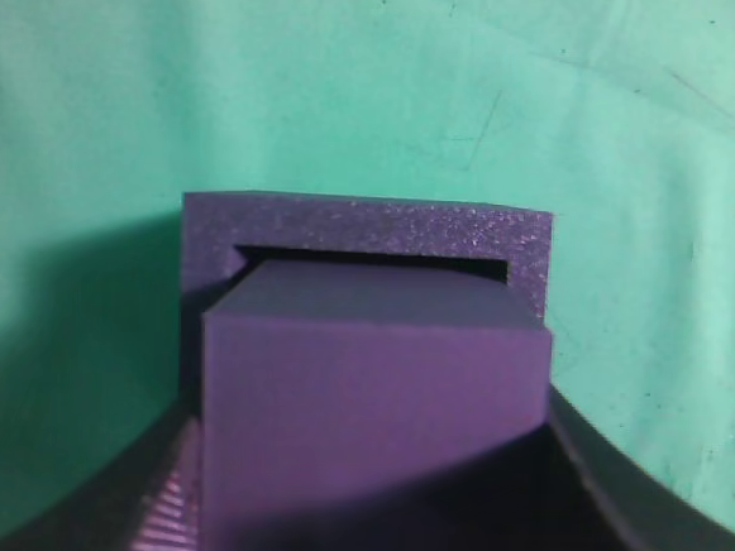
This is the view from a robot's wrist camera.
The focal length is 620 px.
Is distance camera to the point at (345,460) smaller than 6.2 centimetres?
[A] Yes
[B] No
[B] No
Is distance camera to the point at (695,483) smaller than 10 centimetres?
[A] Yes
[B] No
[B] No
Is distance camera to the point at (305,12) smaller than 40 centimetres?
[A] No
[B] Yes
[B] Yes
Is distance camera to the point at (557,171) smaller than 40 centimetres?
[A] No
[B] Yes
[B] Yes
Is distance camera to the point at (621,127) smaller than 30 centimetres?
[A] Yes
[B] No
[A] Yes
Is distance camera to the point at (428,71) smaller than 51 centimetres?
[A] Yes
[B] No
[A] Yes
